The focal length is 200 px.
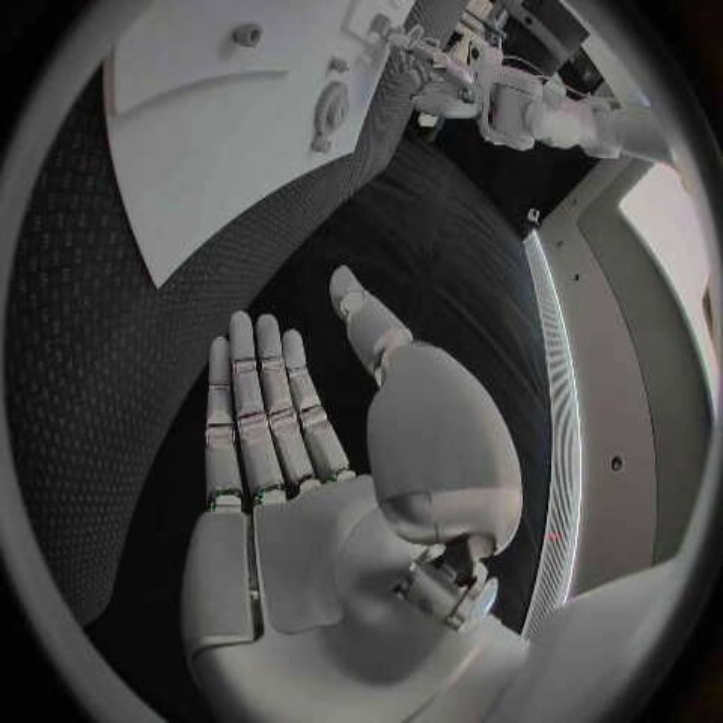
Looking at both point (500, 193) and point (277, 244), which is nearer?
point (277, 244)

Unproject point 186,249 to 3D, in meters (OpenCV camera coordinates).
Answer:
(-0.141, -0.075, 0.125)

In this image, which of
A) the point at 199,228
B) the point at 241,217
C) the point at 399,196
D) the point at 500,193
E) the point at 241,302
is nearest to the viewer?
the point at 199,228

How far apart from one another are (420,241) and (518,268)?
4.890ft

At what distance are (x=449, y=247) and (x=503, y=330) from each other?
58.6 centimetres

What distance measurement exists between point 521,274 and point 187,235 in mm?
2558

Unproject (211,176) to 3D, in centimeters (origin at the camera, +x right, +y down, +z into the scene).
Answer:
(-11.1, -11.4, 10.9)

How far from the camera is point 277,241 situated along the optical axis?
27.5cm

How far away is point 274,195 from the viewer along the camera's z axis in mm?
205

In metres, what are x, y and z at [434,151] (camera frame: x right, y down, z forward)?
(1.033, -2.193, 2.002)

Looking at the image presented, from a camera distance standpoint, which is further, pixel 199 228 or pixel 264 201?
pixel 264 201

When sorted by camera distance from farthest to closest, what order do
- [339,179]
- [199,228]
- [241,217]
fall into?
1. [339,179]
2. [241,217]
3. [199,228]

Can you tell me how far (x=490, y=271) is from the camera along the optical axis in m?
1.35

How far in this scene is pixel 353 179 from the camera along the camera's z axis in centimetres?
42.4

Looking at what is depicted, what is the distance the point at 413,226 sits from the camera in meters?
1.16

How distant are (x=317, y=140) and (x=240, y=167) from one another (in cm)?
11.9

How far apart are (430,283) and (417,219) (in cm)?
47.6

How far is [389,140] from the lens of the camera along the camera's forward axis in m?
0.47

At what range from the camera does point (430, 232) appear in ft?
3.95

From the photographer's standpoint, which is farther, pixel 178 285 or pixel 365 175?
pixel 365 175

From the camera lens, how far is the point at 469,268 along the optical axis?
123.4cm

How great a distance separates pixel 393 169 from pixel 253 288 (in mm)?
1685

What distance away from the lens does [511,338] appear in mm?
1175
